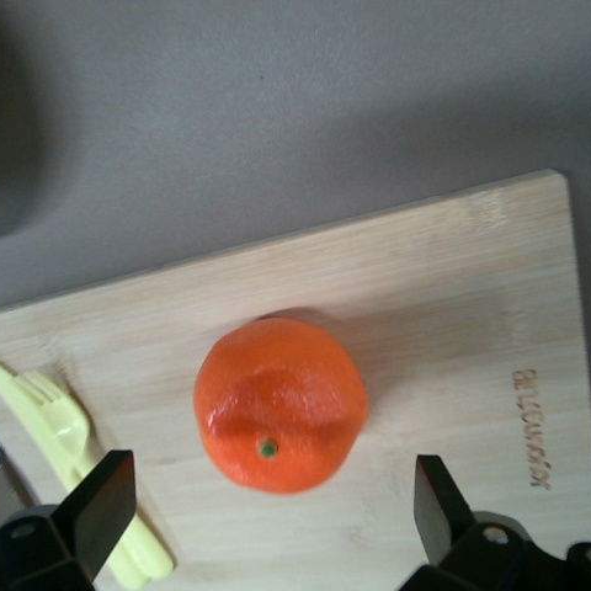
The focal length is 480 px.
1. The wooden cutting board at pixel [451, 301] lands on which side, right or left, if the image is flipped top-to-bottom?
right
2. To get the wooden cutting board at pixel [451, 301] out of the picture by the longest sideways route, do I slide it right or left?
left
